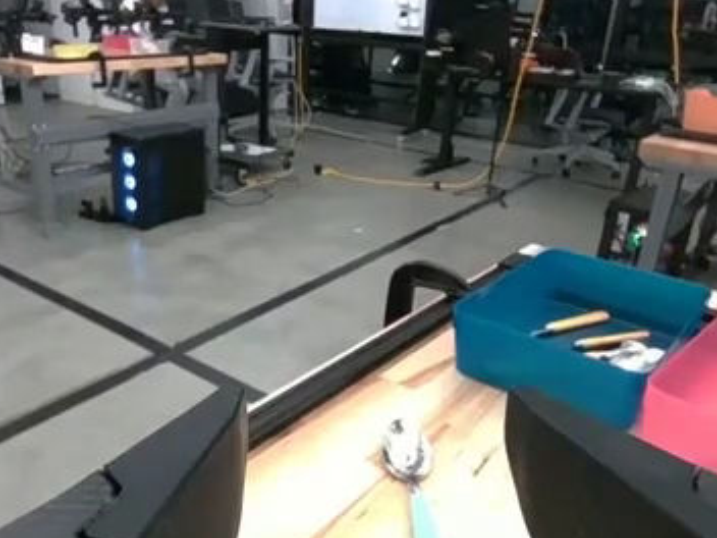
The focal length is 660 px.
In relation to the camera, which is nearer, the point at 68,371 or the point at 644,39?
the point at 68,371

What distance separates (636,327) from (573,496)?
0.736 m

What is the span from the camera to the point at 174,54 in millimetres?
3445

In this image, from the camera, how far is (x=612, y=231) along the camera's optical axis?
267.7cm

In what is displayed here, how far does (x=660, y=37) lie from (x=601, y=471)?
4.755 meters

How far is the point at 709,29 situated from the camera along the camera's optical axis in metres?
4.312

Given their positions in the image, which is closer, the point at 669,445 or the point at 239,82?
the point at 669,445

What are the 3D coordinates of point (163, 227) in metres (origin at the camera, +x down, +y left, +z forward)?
(-0.221, 1.043, 3.475)

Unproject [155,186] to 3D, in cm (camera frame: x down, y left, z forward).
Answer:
(-43.1, 106.7, 341.7)

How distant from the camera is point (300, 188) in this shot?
427.6 cm

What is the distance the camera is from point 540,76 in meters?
3.685

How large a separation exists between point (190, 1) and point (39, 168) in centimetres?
123.8

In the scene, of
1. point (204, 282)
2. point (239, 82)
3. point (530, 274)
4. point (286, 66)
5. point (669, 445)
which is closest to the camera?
point (669, 445)

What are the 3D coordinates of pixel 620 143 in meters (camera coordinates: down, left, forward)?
(-0.901, -1.882, 4.938)

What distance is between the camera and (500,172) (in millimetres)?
4883

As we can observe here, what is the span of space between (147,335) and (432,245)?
1594 millimetres

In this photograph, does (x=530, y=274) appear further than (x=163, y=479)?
Yes

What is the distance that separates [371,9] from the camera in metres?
5.223

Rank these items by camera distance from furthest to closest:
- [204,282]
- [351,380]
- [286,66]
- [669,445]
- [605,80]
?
[286,66]
[605,80]
[204,282]
[351,380]
[669,445]

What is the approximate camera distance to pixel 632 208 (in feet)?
8.544

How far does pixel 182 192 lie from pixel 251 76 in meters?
1.703

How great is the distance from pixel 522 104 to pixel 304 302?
10.560 ft

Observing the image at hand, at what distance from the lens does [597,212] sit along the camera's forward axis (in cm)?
409.9
